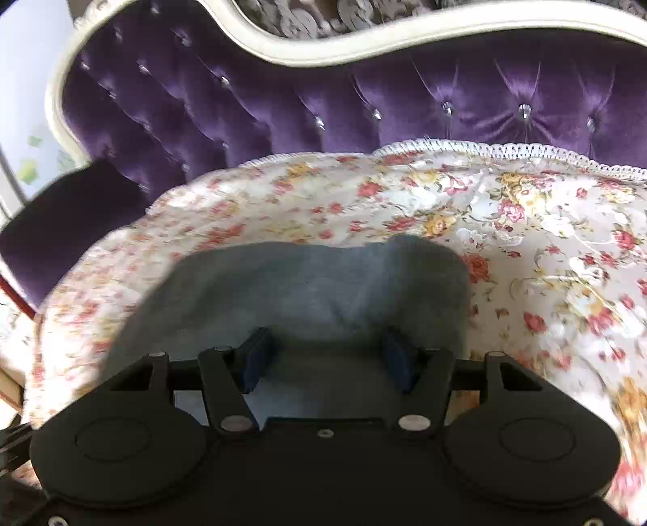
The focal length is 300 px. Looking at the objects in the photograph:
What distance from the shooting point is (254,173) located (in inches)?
14.61

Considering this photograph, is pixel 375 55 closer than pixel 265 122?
Yes

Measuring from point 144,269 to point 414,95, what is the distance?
37.9 cm

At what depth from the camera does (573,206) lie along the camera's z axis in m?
0.18

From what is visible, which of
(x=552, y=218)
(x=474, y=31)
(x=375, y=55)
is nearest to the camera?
(x=552, y=218)

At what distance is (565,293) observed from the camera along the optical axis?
0.14 m

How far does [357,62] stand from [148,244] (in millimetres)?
373

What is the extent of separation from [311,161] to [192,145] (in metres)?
0.28

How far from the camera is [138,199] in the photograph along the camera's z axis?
20.58 inches

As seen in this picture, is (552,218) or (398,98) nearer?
(552,218)

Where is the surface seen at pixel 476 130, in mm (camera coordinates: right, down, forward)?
(171, -152, 291)

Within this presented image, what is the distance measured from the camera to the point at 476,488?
3.6 centimetres

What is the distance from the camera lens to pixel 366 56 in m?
0.32

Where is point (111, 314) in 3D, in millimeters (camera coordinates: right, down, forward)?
(-233, 55, 263)

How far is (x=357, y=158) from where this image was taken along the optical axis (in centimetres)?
35.5

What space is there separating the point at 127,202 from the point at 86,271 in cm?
18.7

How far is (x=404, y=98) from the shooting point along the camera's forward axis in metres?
0.32
